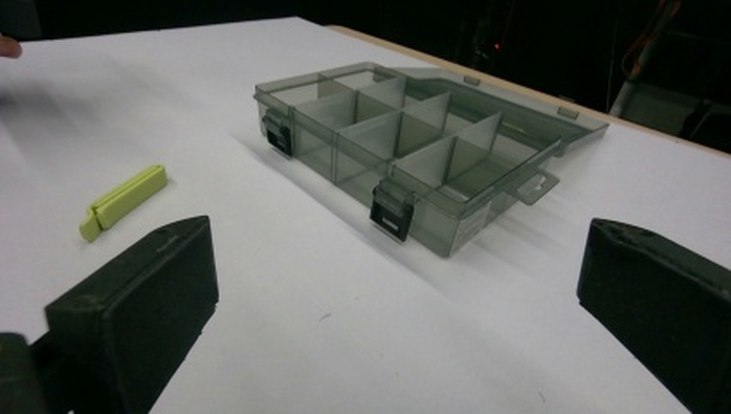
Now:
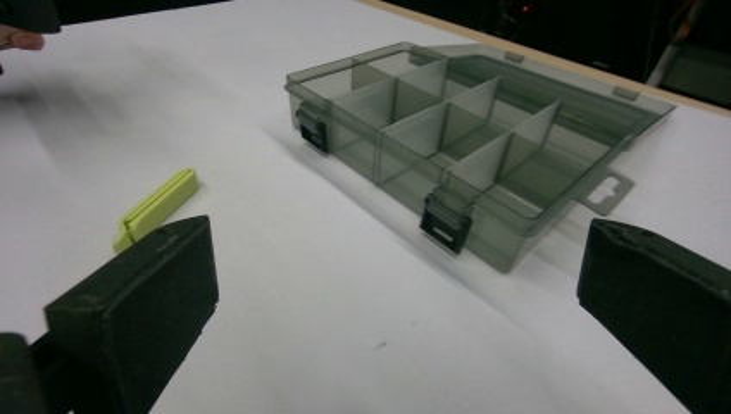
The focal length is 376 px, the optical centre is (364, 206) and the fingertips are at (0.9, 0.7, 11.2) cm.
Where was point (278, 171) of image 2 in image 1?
[244, 171]
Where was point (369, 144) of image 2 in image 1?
[327, 145]
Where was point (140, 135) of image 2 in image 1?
[112, 136]
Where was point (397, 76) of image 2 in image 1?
[357, 89]
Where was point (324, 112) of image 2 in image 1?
[288, 118]
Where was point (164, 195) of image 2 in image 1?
[133, 187]
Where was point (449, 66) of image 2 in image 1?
[407, 84]
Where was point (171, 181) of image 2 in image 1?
[140, 175]
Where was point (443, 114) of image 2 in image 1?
[397, 122]
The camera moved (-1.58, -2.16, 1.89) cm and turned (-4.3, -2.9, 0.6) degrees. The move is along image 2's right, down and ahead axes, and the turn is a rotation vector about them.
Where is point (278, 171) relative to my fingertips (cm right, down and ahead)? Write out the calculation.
Same point in image 1: (244, 171)
Lens distortion: small
Without the rotation = (244, 171) rotated by (4.3, 2.9, -0.6) degrees = (263, 144)
Shift in y = 144 - 171 = -27 px
Pixels from centre = 144 - 206 = -62 px
Depth = (focal length * move down - pixels from centre * move ahead) / shift = (376 * (-2.16) - (-62) * 1.89) / (-27) = (-812.16 - (-117.18)) / (-27) = -694.98 / (-27) = 25.7 cm
Right of the camera = (x - centre x) * depth / focal length = (278 - 364) * 25.7 / 376 = -5.9 cm
Down from the camera = (y - centre y) * depth / focal length = (171 - 206) * 25.7 / 376 = -2.4 cm
Offset = (right, down, depth) - fingertips = (-5.9, -2.4, 25.7) - (0.9, 0.7, 11.2) = (-6.8, -3.1, 14.5) cm
Between the fingers? no
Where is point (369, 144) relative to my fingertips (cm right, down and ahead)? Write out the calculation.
Same point in image 1: (327, 145)
Lens distortion: small
Without the rotation = (327, 145) rotated by (4.3, 2.9, -0.6) degrees = (345, 116)
Shift in y = 116 - 144 = -28 px
Pixels from centre = 116 - 206 = -90 px
Depth = (focal length * move down - pixels from centre * move ahead) / shift = (376 * (-2.16) - (-90) * 1.89) / (-28) = (-812.16 - (-170.1)) / (-28) = -642.06 / (-28) = 22.9 cm
Right of the camera = (x - centre x) * depth / focal length = (369 - 364) * 22.9 / 376 = 0.3 cm
Down from the camera = (y - centre y) * depth / focal length = (144 - 206) * 22.9 / 376 = -3.8 cm
Offset = (right, down, depth) - fingertips = (0.3, -3.8, 22.9) - (0.9, 0.7, 11.2) = (-0.6, -4.5, 11.7) cm
Between the fingers? no
